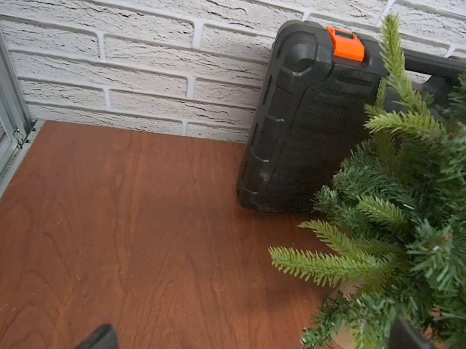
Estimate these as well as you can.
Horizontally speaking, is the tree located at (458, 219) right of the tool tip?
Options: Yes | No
Yes

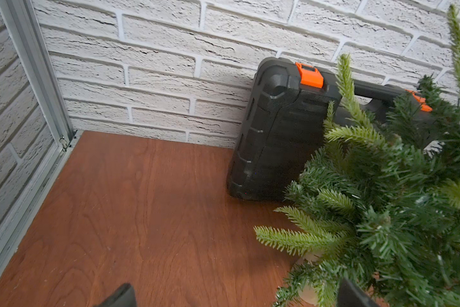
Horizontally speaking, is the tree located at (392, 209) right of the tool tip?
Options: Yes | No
Yes

